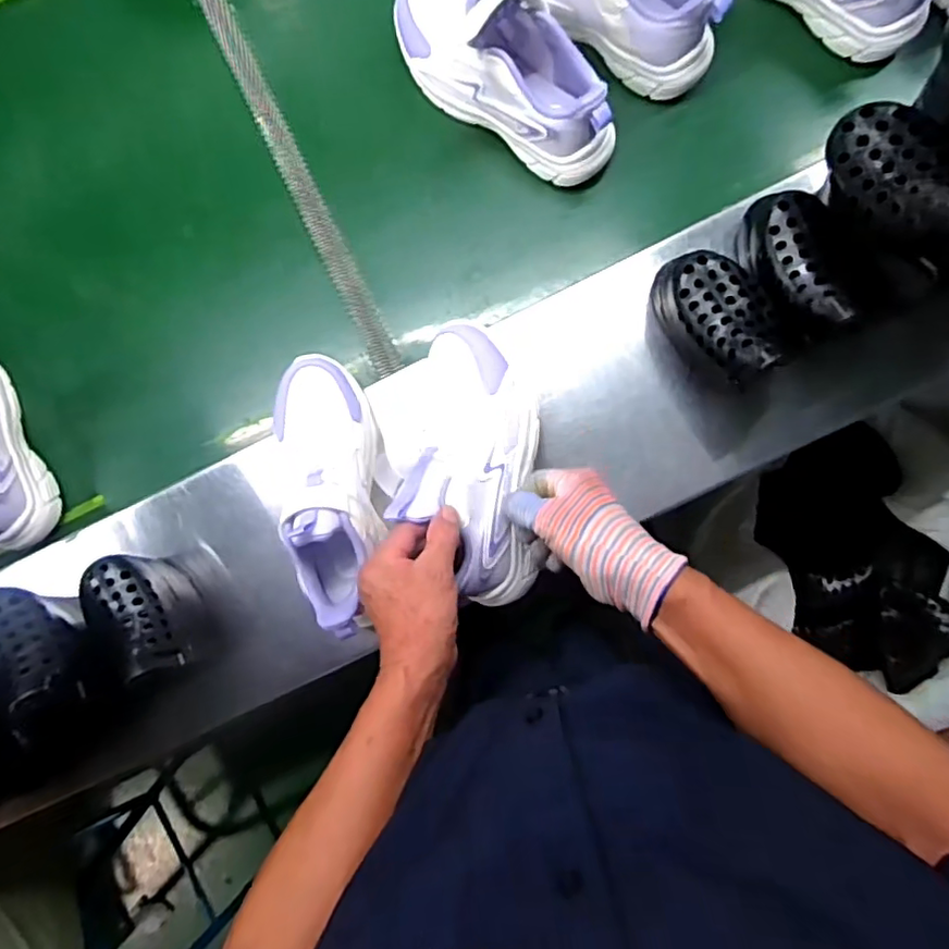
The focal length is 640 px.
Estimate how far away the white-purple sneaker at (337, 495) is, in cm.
57.1
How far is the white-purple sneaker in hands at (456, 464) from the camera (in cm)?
54.5
